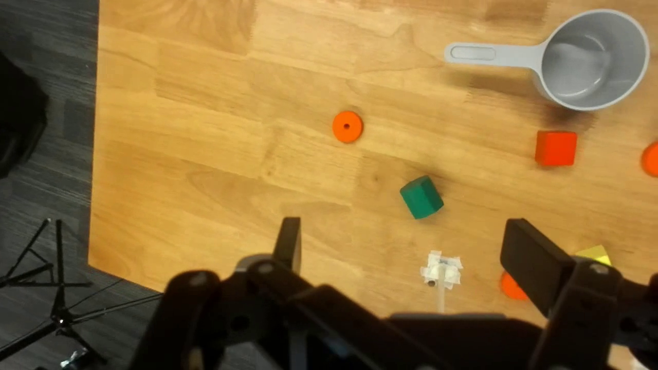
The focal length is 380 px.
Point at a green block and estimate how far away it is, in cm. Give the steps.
Pixel: (421, 197)
Opposite edges: (412, 181), (431, 214)
Size in pixels = √((431 − 412)² + (214 − 181)²) = 38 px
Physical size ≈ 4.2 cm
Depth = focal length × physical size / size in pixels = 380 × 4.2 / 38 = 42.0 cm
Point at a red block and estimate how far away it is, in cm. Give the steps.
Pixel: (556, 142)
Opposite edges: (556, 131), (556, 165)
Size in pixels = 165 − 131 = 34 px
Physical size ≈ 3.5 cm
Depth = focal length × physical size / size in pixels = 380 × 3.5 / 34 = 39.1 cm
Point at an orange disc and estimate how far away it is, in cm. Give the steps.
Pixel: (348, 125)
Opposite edges: (347, 111), (347, 142)
Size in pixels = 142 − 111 = 31 px
Physical size ≈ 3.7 cm
Depth = focal length × physical size / size in pixels = 380 × 3.7 / 31 = 45.4 cm
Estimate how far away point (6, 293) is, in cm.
172.3
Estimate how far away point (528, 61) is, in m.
0.348
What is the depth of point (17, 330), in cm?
176.4
